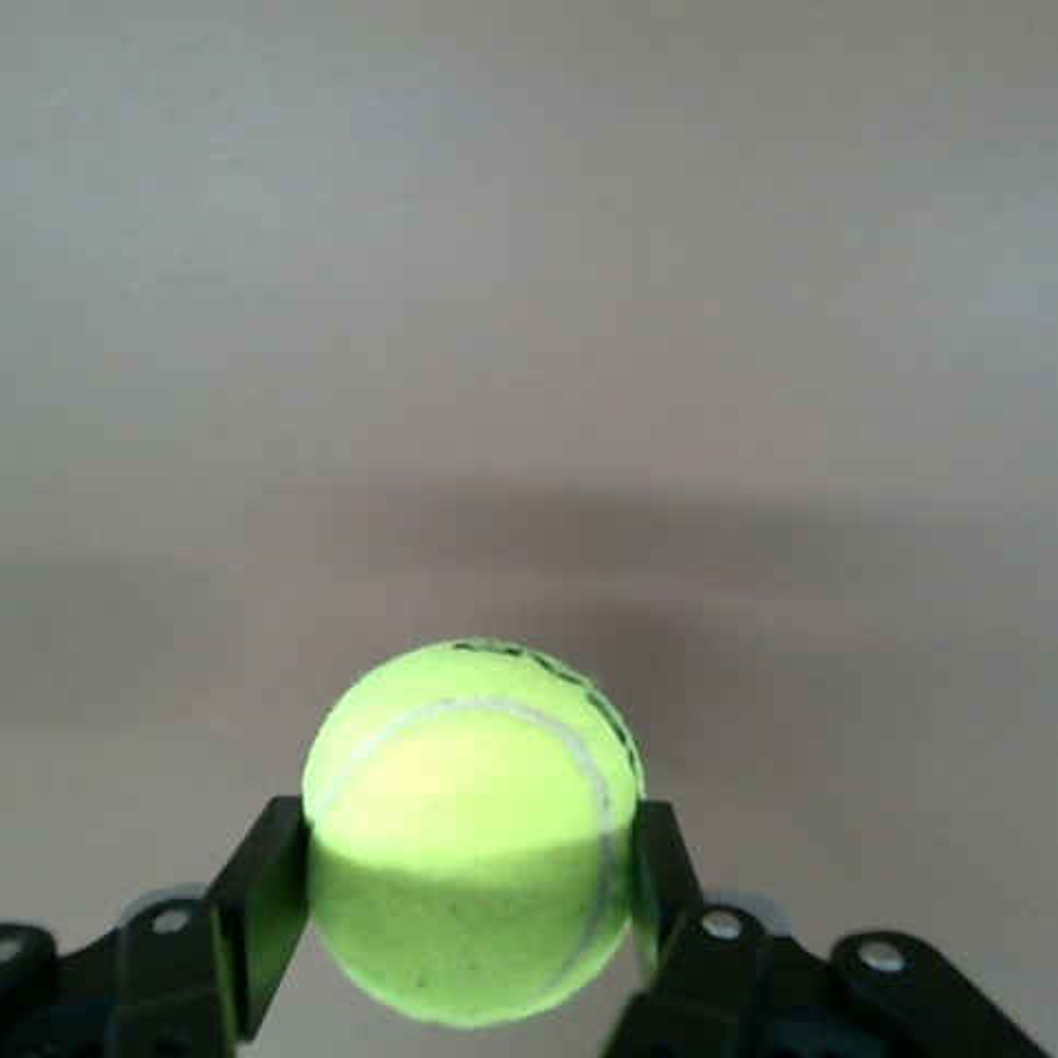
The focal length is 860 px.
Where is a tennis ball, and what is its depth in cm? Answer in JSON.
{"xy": [474, 776], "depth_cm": 14.3}
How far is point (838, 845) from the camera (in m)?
0.322
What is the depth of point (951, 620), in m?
0.307
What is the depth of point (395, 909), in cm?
14.1
